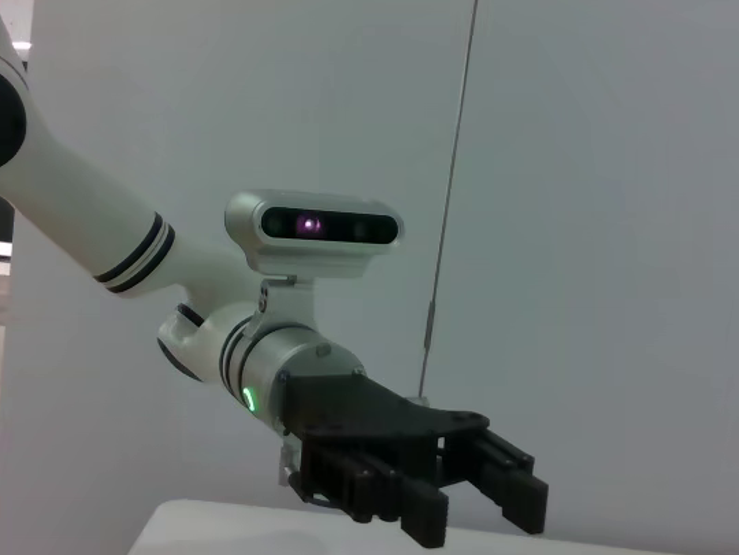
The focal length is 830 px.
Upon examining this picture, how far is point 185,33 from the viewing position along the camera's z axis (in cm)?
72.3

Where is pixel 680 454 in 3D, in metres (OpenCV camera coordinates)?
(0.295, 0.167, 0.790)

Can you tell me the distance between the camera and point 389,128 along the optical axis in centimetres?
73.7

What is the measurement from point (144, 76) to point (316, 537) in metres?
0.42

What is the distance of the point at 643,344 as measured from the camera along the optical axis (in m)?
0.78

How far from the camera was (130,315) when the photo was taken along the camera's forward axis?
0.76 metres

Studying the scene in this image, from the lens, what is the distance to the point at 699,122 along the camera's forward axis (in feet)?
2.45

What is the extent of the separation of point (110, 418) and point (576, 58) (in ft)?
1.75

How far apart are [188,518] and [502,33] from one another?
497mm

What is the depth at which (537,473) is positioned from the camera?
31.02 inches

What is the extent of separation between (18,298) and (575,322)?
51.1cm

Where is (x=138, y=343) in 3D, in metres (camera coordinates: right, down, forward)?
(-0.212, 0.060, 0.765)

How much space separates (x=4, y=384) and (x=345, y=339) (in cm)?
31.7

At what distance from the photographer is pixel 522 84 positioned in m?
0.73

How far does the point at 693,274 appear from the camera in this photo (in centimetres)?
76.7

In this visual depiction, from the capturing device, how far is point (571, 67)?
0.73 metres

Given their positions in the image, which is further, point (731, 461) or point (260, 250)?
point (731, 461)

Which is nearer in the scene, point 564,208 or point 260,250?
point 260,250

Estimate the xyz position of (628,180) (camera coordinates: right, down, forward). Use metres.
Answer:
(0.234, -0.088, 0.752)

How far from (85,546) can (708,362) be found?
0.61 m

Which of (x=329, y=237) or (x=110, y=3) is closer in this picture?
(x=329, y=237)
